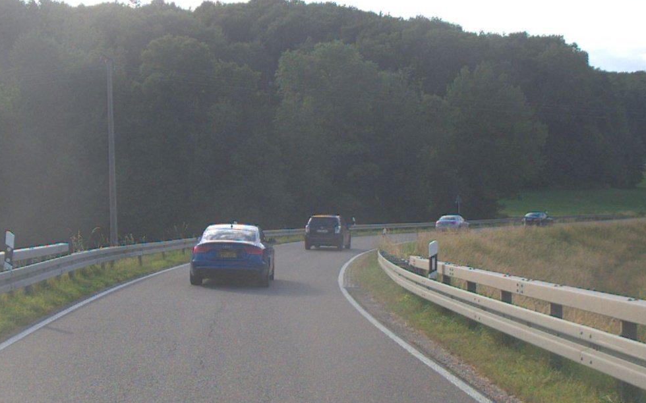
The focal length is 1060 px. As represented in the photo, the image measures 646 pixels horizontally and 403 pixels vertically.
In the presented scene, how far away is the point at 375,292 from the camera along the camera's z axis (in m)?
23.9

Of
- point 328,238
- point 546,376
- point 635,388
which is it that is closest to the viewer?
point 635,388

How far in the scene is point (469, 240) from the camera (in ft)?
204

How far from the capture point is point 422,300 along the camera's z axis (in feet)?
60.0

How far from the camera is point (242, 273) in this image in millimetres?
22971

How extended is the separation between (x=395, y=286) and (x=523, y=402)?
14295 millimetres

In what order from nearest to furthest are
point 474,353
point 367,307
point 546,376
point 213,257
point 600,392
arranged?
point 600,392 < point 546,376 < point 474,353 < point 367,307 < point 213,257

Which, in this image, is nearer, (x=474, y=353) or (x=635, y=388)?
(x=635, y=388)

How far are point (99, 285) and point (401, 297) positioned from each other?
630cm

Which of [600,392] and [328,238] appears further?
[328,238]

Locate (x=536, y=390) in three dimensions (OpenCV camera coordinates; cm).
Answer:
(198, 169, 1013)

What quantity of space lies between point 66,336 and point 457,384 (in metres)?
5.90

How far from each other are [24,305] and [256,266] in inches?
282

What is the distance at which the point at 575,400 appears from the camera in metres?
9.51

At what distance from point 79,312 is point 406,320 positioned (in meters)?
5.44

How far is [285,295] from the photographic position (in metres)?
22.4

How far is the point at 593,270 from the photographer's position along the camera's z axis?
267 ft

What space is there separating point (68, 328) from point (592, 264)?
70.9 metres

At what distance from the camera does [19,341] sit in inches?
538

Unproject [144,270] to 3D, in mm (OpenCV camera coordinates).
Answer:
(-4766, 1783, 28160)

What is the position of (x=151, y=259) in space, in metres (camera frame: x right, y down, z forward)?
(-5.43, 1.78, 33.52)

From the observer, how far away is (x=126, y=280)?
82.4 ft

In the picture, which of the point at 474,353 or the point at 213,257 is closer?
the point at 474,353
